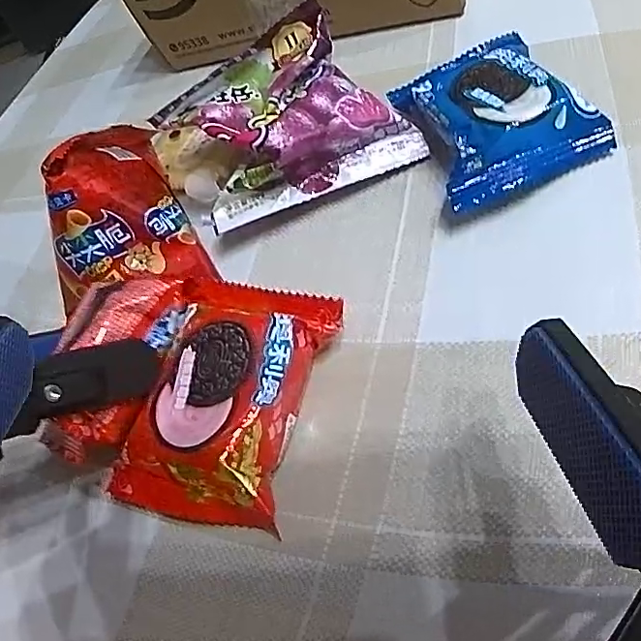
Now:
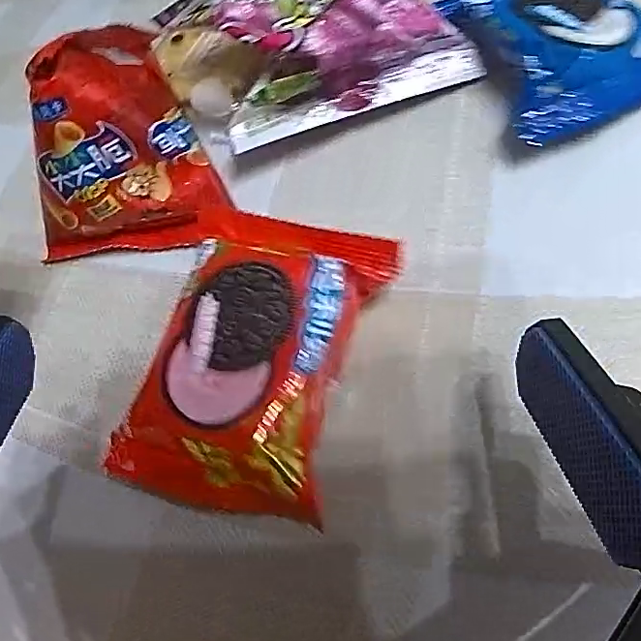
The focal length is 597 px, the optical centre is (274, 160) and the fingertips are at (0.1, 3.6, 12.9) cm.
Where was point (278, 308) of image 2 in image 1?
[241, 356]
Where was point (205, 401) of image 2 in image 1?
[184, 431]
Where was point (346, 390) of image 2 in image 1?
[304, 424]
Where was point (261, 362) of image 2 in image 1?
[228, 399]
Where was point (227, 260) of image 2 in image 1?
[204, 320]
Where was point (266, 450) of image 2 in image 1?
[230, 468]
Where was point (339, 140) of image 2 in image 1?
[308, 218]
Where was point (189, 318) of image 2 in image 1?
[173, 366]
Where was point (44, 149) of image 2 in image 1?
[58, 233]
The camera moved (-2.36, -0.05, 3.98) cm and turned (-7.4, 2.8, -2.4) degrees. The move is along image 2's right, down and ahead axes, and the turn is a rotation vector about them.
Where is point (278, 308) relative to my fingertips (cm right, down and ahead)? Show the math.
Same point in image 1: (241, 356)
Lens distortion: small
Without the rotation = (241, 356) rotated by (7.4, -2.8, 2.4) degrees = (207, 272)
Parallax in x = 207 − 278 = -71 px
Pixels from centre = 207 − 274 = -67 px
Depth = (focal length × move right − pixels from centre × move ahead) / parallax = (597 × (-2.36) − (-67) × 3.98) / (-71) = (-1408.92 − (-266.66)) / (-71) = -1142.26 / (-71) = 16.1 cm
Right of the camera = (x − centre x) × depth / focal length = (278 − 274) × 16.1 / 597 = 0.1 cm
Down from the camera = (y − centre y) × depth / focal length = (308 − 160) × 16.1 / 597 = 4.0 cm
From the fingertips = (right, down, depth) − fingertips = (0.1, 4.0, 16.1) − (0.1, 3.6, 12.9) = (0.0, 0.4, 3.2) cm
Between the fingers? no
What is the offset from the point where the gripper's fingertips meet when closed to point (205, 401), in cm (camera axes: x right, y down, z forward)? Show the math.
Same point in image 1: (184, 431)
Lens distortion: too large to triangulate
Depth ≈ 15.2 cm
Right of the camera ≈ -1.9 cm
Down from the camera ≈ 6.5 cm
From the fingertips = (right, down, depth) − fingertips = (-1.9, 6.5, 15.2) − (0.1, 3.6, 12.9) = (-2.0, 2.9, 2.3) cm
Between the fingers? no
